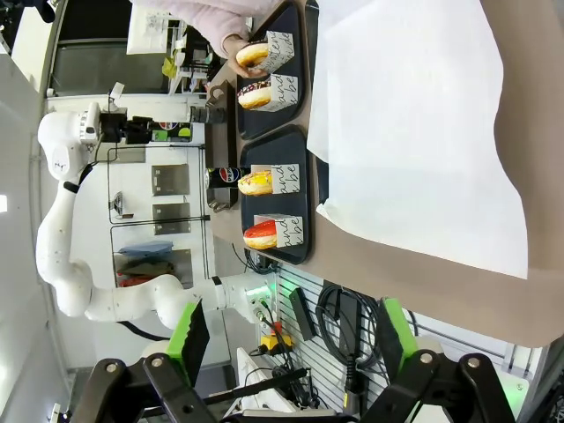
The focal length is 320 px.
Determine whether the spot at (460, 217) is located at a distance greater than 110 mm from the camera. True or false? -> True.
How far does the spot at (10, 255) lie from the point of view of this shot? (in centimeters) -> 237.6 cm.
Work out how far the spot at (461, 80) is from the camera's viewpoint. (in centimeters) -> 24.9 cm.
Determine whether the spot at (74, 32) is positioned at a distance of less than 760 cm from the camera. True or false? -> True.
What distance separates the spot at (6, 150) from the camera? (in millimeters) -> 2293 mm.
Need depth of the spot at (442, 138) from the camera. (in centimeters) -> 27.9 cm.
